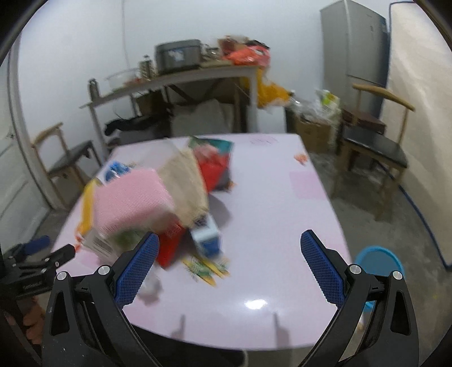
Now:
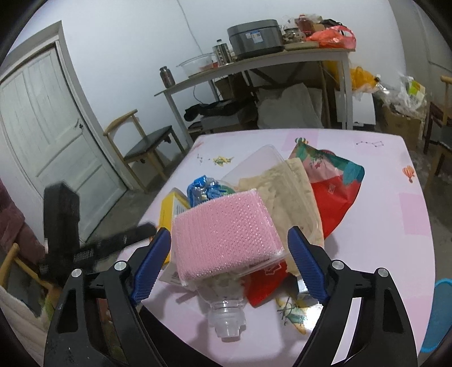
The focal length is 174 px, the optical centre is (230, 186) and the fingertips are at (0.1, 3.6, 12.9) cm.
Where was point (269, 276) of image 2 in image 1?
[171, 237]
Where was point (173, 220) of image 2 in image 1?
[92, 194]
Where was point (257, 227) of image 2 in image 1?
[154, 189]
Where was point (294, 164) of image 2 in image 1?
[186, 152]
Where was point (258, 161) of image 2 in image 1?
[157, 150]
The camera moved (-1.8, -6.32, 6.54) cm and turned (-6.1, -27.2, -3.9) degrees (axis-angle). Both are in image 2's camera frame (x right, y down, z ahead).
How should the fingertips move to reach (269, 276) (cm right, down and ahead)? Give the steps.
Match in image 1: (171, 237)
Lens distortion: too large to triangulate
Estimated depth ≈ 18.5 cm
Right of the camera ≈ 4.6 cm
Down from the camera ≈ 10.9 cm
Offset = (right, down, depth) - fingertips = (4.6, 10.9, 18.5) - (0.1, 3.6, 12.9) = (4.5, 7.3, 5.6) cm
Is that point where the fingertips would close? no
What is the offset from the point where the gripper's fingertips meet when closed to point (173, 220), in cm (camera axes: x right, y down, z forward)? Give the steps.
Match in image 1: (92, 194)
Lens distortion: large, but it has little effect on this depth
With the camera's turn undone = (92, 194) rotated by (6.1, 27.2, 3.9) degrees = (196, 170)
Disparity in y = 170 - 220 = -50 px
Pixels from centre = 170 - 186 = -16 px
Depth = (focal length · move down - pixels from centre · move ahead) / disparity = (174 · (-6.32) - (-16) · 6.54) / (-50) = (-1099.68 - (-104.64)) / (-50) = -995.04 / (-50) = 19.9 cm
Right of the camera ≈ -6.8 cm
Down from the camera ≈ 4.2 cm
Offset = (right, down, depth) - fingertips = (-6.8, 4.2, 19.9) - (0.1, 3.6, 12.9) = (-6.9, 0.6, 7.0) cm
Is that point where the fingertips would close? no
